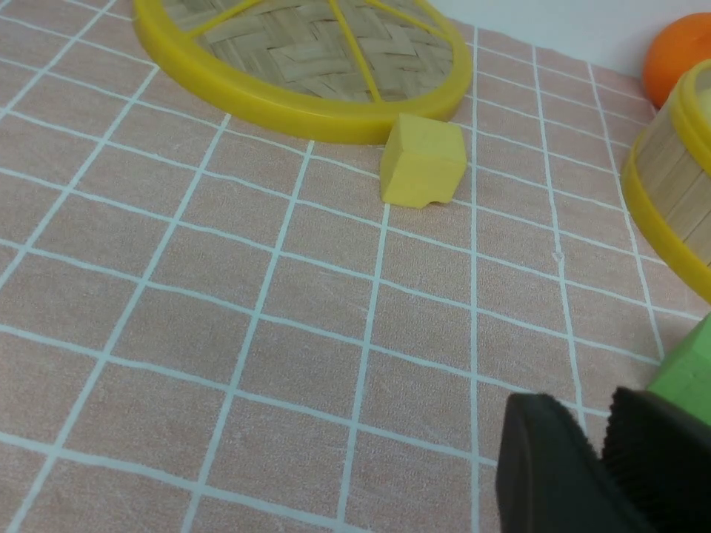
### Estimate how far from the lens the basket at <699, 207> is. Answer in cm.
~37.5 centimetres

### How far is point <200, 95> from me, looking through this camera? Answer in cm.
~37.3 centimetres

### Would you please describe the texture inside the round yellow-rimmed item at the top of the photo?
A woven, wicker-like texture

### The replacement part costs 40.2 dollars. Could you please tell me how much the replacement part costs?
40.2 dollars

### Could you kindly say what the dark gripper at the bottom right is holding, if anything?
It doesn't appear to be holding anything

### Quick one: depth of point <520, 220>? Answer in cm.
~38.2 centimetres

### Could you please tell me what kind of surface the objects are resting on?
A brownish-pink surface with a grid

